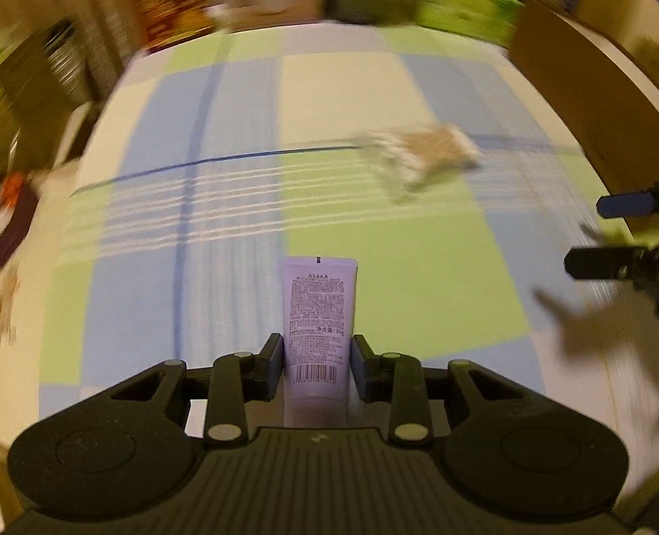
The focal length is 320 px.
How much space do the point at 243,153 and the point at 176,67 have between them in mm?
215

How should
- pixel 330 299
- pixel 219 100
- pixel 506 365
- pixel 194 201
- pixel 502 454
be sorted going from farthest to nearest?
pixel 219 100 > pixel 194 201 > pixel 506 365 > pixel 330 299 > pixel 502 454

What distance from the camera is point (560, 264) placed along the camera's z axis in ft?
0.711

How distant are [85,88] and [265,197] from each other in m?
1.379

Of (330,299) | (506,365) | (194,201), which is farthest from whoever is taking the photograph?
(194,201)

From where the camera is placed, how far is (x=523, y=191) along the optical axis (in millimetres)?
249

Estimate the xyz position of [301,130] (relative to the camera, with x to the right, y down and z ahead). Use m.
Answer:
(-0.024, -0.121, 0.263)

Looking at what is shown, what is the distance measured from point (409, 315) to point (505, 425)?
135 millimetres

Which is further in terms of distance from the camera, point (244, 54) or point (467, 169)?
point (244, 54)

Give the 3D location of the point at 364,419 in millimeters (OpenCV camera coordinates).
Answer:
(19, 80, 153)

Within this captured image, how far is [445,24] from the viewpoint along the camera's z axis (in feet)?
1.196

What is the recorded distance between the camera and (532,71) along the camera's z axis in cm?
31.3

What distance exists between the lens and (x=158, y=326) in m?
0.179

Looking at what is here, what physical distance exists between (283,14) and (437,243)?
38.8 centimetres

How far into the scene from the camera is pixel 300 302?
0.415 feet

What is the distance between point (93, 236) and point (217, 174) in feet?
0.386

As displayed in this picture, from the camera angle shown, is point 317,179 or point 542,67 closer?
point 317,179

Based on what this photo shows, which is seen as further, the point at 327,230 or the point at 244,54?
the point at 244,54

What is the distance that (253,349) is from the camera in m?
0.178

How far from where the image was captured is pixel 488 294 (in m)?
0.201

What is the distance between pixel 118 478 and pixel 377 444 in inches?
2.06

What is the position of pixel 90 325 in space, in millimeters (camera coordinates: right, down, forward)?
(-167, 42, 174)

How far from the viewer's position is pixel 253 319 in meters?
0.186
